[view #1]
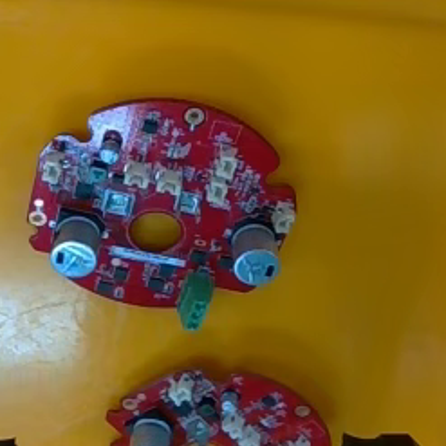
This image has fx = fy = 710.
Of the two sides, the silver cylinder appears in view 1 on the left.
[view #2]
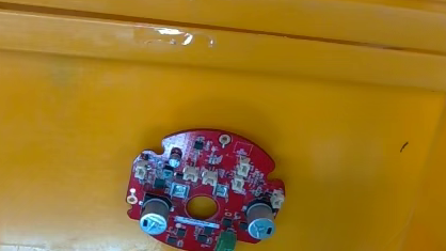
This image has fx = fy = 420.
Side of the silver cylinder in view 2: left.
